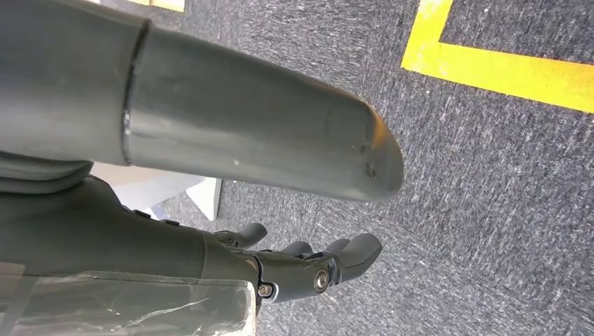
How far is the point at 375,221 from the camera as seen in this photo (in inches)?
28.31

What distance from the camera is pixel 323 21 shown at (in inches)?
29.72

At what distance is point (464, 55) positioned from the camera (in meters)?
0.541

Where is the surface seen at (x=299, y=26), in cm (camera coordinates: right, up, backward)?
(0.9, 39.4, -81.1)

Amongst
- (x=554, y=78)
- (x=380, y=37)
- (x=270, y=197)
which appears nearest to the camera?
(x=554, y=78)

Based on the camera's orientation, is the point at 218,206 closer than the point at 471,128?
No

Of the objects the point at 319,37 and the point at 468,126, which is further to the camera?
the point at 319,37

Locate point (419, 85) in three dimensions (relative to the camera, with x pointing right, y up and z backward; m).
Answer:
(0.249, 0.175, -0.603)

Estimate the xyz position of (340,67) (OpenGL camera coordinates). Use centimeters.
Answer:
(10.7, 25.5, -73.3)

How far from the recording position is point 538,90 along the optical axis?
474 mm

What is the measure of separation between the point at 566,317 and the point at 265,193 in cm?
76.6

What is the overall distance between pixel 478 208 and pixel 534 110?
18.8cm

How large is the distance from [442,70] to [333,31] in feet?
0.954

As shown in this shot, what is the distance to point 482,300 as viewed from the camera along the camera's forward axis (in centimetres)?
56.9

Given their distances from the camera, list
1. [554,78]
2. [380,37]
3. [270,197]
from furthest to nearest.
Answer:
[270,197]
[380,37]
[554,78]

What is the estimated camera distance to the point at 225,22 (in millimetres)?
1049

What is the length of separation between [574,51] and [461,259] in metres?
0.389

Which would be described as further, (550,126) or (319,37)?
(319,37)

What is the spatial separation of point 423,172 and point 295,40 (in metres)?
0.493

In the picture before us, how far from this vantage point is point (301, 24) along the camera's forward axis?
0.805 meters

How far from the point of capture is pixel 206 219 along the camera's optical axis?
1.320 m

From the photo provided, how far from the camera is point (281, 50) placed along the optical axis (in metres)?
0.869

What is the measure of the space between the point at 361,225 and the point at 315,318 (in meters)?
0.362
